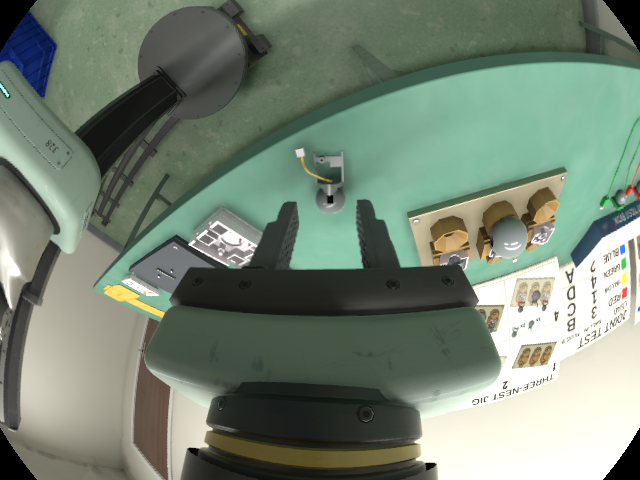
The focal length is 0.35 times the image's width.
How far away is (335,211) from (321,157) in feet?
0.144

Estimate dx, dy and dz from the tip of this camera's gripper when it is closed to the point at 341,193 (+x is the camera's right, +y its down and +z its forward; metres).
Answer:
(0.011, -0.016, 0.008)

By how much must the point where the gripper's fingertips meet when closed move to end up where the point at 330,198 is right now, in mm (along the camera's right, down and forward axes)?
(3, -12, 12)

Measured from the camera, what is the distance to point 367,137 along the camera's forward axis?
0.473ft

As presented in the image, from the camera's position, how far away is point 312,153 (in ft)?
0.517

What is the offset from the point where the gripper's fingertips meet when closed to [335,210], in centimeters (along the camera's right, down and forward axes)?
(0.7, -0.3, 1.1)

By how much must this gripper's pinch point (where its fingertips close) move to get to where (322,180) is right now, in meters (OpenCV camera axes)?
(-0.003, -0.026, 0.007)

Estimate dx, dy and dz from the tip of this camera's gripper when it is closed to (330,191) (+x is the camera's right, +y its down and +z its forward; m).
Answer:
(0.003, -0.016, 0.003)

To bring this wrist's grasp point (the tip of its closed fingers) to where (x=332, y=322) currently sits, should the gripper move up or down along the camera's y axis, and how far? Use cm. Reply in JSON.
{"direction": "down", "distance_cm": 4.3}

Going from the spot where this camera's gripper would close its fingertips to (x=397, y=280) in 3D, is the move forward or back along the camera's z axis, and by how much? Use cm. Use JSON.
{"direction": "back", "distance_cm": 9.1}

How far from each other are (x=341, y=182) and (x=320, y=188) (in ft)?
0.059

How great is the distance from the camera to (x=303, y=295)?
0.069 meters

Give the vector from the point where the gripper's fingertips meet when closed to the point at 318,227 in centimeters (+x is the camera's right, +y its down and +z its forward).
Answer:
(-0.7, 0.7, 6.9)

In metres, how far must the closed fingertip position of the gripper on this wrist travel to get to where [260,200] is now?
0.073

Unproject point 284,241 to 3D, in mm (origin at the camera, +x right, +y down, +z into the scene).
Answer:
(-19, 1, 120)

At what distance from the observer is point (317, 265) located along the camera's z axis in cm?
30.1

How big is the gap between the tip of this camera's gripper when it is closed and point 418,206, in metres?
0.098

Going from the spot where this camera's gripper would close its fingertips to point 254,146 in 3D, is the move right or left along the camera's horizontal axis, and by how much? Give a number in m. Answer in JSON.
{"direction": "left", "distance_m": 0.061}

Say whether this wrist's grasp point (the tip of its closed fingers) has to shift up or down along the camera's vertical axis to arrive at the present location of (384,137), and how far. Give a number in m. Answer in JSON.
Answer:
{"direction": "up", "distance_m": 0.052}
